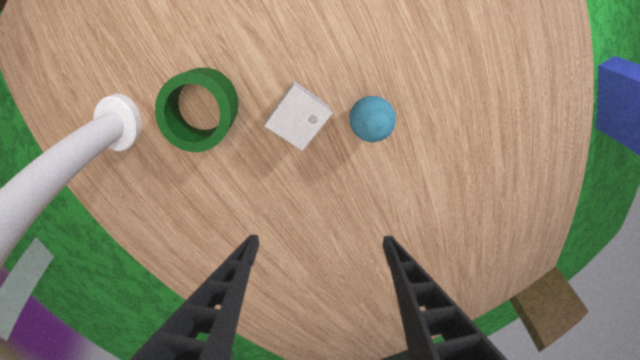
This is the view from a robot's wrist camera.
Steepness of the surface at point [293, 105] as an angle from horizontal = 0°
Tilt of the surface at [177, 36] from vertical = 90°
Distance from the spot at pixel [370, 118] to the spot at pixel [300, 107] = 8 cm
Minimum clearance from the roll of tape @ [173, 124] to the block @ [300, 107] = 4 cm
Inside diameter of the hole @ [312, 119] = 1 cm
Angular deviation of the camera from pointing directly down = 32°
